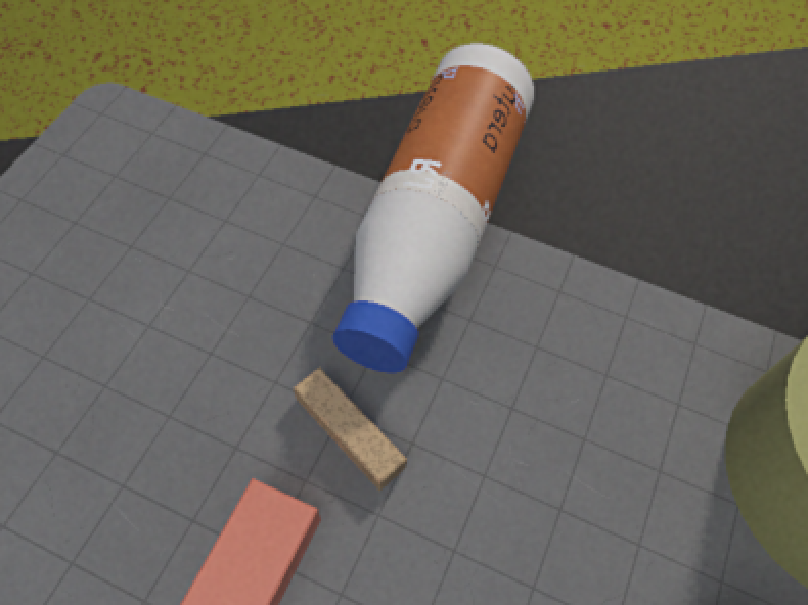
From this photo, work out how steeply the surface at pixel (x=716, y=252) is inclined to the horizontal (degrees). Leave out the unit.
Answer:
0
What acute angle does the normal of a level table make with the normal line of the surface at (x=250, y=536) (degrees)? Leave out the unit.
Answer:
0
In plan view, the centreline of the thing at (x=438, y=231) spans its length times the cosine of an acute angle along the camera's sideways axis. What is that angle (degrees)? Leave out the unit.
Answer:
70
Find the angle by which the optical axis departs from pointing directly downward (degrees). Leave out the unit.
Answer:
30
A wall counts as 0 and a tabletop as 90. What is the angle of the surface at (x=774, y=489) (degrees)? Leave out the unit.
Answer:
0
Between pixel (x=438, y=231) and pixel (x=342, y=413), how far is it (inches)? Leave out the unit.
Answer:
3.1
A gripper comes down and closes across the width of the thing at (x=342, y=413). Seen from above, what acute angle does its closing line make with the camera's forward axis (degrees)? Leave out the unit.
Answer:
47
